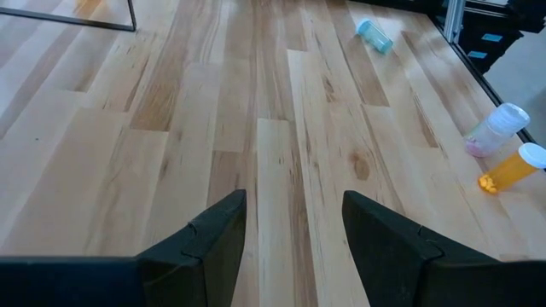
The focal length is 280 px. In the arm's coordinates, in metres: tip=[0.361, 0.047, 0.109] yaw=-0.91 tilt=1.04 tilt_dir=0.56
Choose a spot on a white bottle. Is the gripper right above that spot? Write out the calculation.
White bottle: at (508, 119)
Spot straight below the gripper: (260, 287)
Error right in the picture ~ 0.254 m
Error up in the picture ~ 0.159 m
Picture right, in the arm's axes = (cos(yaw), sin(yaw)) = (cos(-0.91), sin(-0.91)) = (0.614, -0.790)
Picture up, in the arm's axes = (-sin(yaw), cos(yaw)) = (0.790, 0.614)
Move = error right * picture right + error up * picture up = 0.254 * (0.614, -0.790) + 0.159 * (0.790, 0.614) = (0.282, -0.103) m
New position = tip + move = (0.361, 0.047) + (0.282, -0.103) = (0.643, -0.056) m
Length of the move = sqrt(0.282**2 + (-0.103)**2) = 0.300 m
Lined up (within 0.02 m)? 0.300 >= 0.02, so no
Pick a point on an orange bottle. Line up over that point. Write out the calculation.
Orange bottle: at (525, 161)
Spot straight below the gripper: (260, 287)
Error right in the picture ~ 0.244 m
Error up in the picture ~ 0.105 m
Picture right, in the arm's axes = (cos(yaw), sin(yaw)) = (cos(-0.91), sin(-0.91)) = (0.614, -0.790)
Picture up, in the arm's axes = (-sin(yaw), cos(yaw)) = (0.790, 0.614)
Move = error right * picture right + error up * picture up = 0.244 * (0.614, -0.790) + 0.105 * (0.790, 0.614) = (0.233, -0.128) m
New position = tip + move = (0.361, 0.047) + (0.233, -0.128) = (0.594, -0.081) m
Length of the move = sqrt(0.233**2 + (-0.128)**2) = 0.266 m
Lined up already (within 0.02 m)? 0.266 >= 0.02, so no
